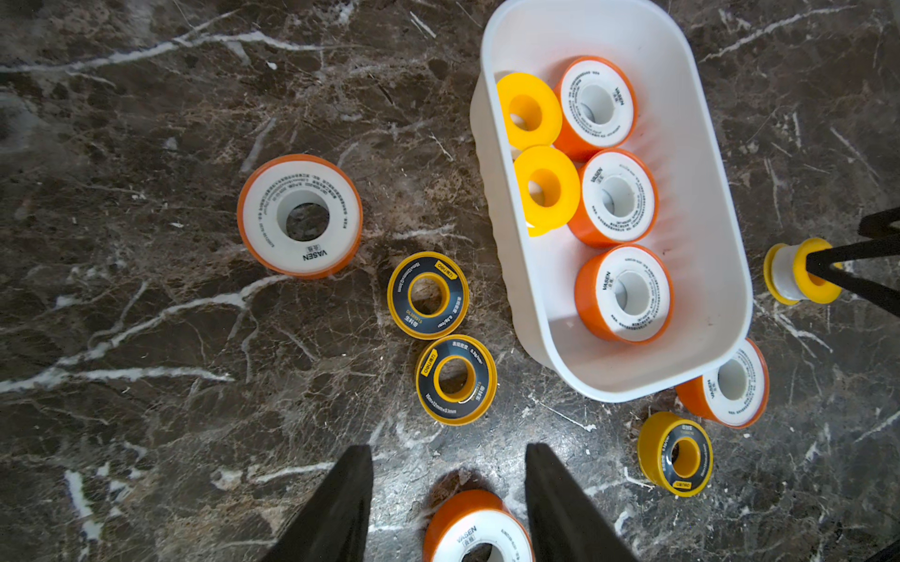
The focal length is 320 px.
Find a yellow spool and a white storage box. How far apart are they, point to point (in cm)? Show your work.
Yellow spool: at (682, 475), depth ≈ 24.6 cm
White storage box: at (539, 33), depth ≈ 23.3 cm
Gap in the image plane ≈ 33.4 cm
Depth gap = 24.6 − 23.3 = 1.3 cm
Straight-line distance = √(gap in the image plane² + depth gap²) = √(33.4² + 1.3²) = 33.4 cm
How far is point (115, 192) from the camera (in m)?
0.19
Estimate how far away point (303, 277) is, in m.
0.20
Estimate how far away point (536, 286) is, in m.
0.18
